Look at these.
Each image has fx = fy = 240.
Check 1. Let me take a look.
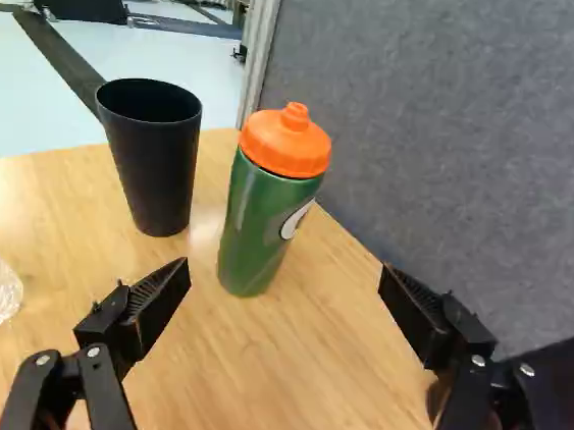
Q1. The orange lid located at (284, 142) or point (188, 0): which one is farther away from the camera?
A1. Point (188, 0)

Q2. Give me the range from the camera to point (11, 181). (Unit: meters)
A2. Approx. 0.308 m

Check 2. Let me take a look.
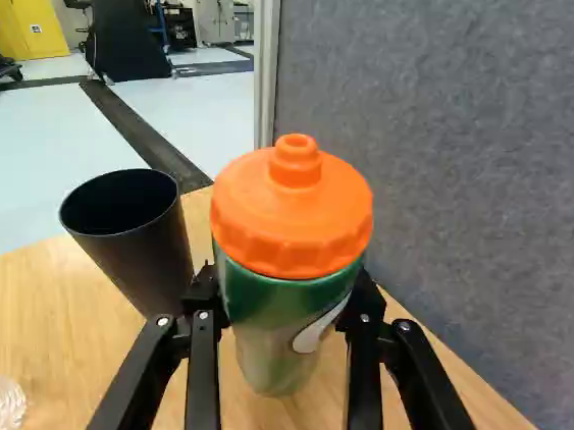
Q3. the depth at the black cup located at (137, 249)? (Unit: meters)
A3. Approx. 0.193 m

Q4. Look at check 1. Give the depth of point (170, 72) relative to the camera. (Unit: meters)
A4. Approx. 2.323 m

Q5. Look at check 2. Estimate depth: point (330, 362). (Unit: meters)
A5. Approx. 0.280 m

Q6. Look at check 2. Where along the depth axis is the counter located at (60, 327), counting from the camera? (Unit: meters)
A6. Approx. 0.278 m

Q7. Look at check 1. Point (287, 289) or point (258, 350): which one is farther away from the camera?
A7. Point (287, 289)

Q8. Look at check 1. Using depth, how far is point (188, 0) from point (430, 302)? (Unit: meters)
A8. Approx. 6.610 m

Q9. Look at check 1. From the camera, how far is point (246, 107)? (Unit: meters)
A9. Approx. 0.539 m

